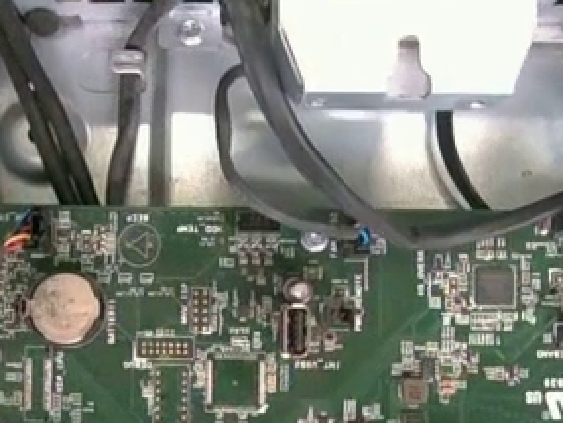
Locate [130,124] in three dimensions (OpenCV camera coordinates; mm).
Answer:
(-46, -26, 241)

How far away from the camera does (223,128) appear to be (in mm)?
182

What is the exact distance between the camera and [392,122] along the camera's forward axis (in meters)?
0.248

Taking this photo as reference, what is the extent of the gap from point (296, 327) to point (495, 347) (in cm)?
5.9

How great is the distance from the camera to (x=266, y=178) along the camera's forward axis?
242 mm

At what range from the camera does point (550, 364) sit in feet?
0.747

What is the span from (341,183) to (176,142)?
0.077 meters

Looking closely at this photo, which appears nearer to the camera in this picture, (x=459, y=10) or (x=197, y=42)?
(x=459, y=10)

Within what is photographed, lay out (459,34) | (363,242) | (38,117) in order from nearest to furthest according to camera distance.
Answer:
(459,34) → (363,242) → (38,117)

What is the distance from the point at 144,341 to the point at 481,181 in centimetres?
11.3

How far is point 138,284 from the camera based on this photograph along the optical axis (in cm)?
22.2

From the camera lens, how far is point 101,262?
0.222 metres

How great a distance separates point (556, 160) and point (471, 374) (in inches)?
2.86

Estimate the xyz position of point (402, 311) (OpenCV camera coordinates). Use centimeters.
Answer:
(3.4, 2.9, 22.7)

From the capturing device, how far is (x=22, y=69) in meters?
0.235

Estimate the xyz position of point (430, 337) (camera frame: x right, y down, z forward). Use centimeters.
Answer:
(4.2, 3.6, 22.6)

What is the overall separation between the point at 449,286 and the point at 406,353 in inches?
0.90

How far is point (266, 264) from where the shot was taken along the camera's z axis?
22.6 cm

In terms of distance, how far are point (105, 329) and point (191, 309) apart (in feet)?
0.084

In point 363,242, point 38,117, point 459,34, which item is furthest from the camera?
point 38,117

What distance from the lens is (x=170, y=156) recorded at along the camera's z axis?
242 millimetres

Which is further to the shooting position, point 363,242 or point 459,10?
point 363,242

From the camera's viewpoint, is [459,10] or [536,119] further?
[536,119]
